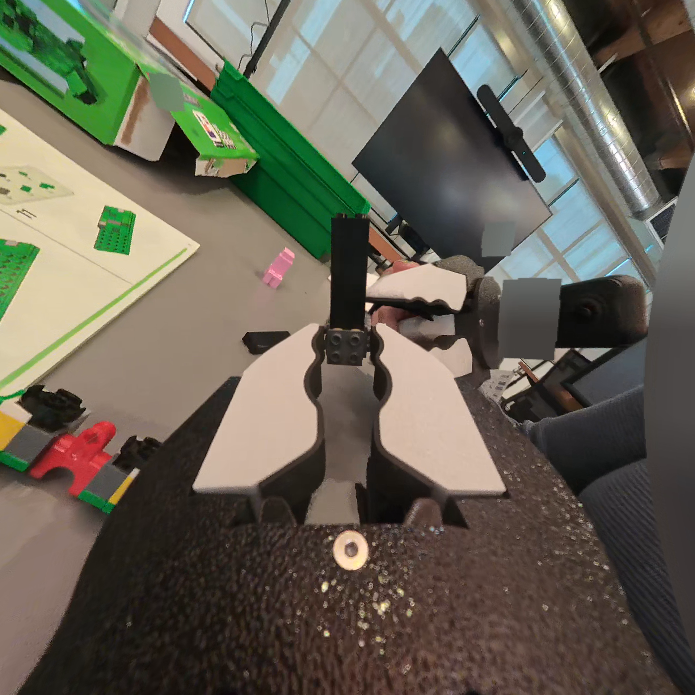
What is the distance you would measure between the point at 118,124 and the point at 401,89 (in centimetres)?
419.9

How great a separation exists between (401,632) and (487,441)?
0.151ft

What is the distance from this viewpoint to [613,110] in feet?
9.161

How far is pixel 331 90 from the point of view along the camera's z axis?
10.938 ft

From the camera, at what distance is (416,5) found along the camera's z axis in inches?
118.14

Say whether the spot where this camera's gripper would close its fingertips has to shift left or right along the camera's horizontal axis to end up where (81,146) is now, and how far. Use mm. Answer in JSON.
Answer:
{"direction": "left", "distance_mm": 225}

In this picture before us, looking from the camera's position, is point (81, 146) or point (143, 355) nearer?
point (143, 355)

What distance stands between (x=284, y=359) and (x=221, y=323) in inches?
5.29

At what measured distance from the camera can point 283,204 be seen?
0.487 meters

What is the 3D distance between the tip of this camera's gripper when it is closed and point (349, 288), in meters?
0.023

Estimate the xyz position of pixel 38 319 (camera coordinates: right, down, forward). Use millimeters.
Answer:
(-133, -12, 126)

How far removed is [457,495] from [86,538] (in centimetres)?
11.5

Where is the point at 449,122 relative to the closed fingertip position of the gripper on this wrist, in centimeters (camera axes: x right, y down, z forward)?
(81.7, -179.3, 219.5)

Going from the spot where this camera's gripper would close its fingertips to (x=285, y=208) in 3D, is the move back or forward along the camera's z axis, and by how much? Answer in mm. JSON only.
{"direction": "forward", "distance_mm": 347}

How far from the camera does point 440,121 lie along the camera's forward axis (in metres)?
2.328

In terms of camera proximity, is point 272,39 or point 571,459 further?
point 272,39

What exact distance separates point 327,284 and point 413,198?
2.548 m

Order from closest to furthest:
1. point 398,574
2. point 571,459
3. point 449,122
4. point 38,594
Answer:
point 398,574 < point 38,594 < point 571,459 < point 449,122

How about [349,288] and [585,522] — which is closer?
[585,522]

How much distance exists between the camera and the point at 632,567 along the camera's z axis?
0.621 feet

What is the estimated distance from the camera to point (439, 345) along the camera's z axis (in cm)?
19.1

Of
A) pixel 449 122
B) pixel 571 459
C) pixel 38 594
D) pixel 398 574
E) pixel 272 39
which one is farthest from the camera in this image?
pixel 272 39

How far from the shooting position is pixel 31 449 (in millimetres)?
88

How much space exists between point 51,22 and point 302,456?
0.390m

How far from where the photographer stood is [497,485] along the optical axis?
0.210 ft

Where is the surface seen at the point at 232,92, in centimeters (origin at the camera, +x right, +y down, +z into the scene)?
(-16.9, -37.4, 42.8)

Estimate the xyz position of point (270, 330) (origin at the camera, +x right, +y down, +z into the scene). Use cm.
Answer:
(-6.7, -1.5, 25.4)
